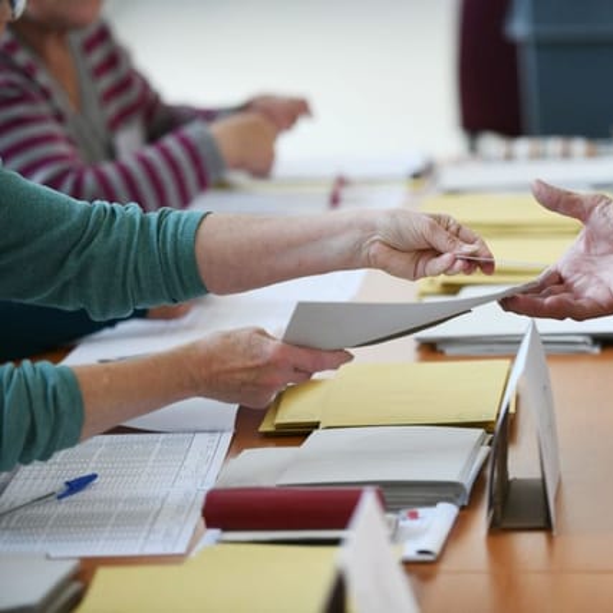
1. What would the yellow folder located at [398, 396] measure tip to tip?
0.24 m
